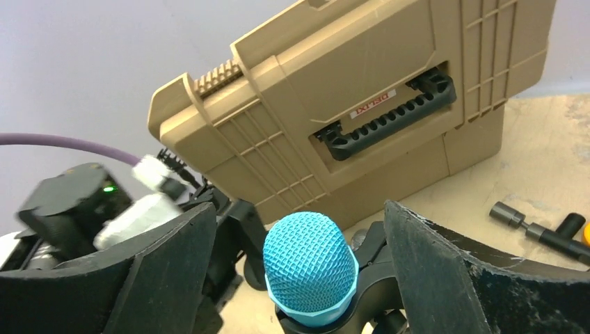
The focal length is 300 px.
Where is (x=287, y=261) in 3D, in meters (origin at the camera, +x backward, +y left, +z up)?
(-0.177, 0.008, -0.053)

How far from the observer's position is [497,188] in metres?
0.517

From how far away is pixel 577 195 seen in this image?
454 millimetres

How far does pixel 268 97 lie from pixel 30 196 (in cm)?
20.5

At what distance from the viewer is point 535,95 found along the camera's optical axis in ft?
1.971

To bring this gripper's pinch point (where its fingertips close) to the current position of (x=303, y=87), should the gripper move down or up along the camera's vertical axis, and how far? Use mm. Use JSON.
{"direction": "up", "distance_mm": 106}

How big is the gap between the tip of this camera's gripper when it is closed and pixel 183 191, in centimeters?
9.2

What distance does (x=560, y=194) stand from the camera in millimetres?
466

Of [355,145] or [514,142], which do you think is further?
[514,142]

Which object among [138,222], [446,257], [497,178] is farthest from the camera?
[497,178]

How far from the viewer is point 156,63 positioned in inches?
33.69

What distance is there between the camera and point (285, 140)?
326 millimetres

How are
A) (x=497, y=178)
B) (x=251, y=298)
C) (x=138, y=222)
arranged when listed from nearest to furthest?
(x=138, y=222) < (x=497, y=178) < (x=251, y=298)

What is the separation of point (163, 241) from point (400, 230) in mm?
90

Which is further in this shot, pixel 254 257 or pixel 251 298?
pixel 251 298

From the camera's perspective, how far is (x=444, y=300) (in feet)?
0.290

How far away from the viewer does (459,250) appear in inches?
3.35

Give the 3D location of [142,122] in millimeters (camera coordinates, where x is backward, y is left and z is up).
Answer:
(-837, 439, 135)

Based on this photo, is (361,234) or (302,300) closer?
(302,300)

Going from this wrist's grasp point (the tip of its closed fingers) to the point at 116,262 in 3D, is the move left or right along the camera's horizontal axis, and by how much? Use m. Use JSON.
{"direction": "left", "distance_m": 0.043}

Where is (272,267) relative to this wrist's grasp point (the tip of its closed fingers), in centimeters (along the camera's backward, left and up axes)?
(-3.1, 1.5, -3.1)

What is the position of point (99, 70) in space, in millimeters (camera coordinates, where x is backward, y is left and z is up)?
(-744, 501, 250)

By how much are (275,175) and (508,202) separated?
0.399 meters

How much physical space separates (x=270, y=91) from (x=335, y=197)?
0.899 ft

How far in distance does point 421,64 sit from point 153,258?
304 mm

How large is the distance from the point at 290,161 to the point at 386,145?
125 millimetres

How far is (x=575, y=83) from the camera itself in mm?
572
